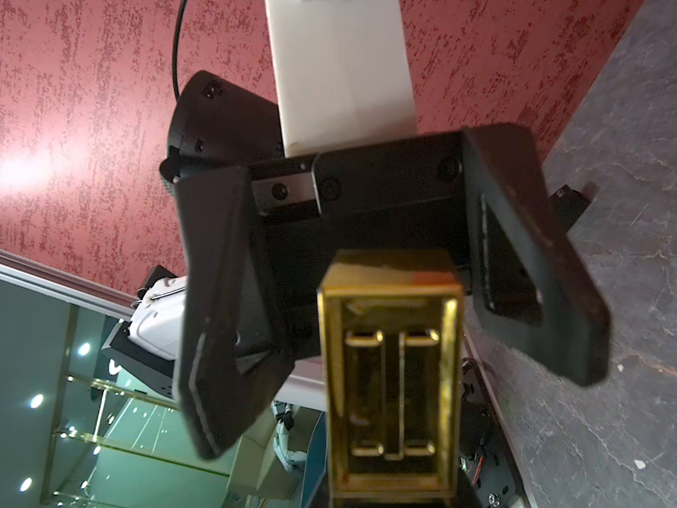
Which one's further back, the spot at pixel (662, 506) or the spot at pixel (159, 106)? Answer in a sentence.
The spot at pixel (159, 106) is the more distant one.
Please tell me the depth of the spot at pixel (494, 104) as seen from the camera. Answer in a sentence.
It's 616 millimeters away.
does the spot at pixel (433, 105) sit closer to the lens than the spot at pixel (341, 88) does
no
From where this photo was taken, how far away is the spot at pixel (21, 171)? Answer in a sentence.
It's 705 millimeters away.
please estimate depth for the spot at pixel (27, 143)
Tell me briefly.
Around 685 millimeters.
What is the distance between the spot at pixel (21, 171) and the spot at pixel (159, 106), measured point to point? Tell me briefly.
About 255 millimeters, straight-line.
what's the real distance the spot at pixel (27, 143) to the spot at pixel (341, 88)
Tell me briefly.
Best guess: 743 millimeters.
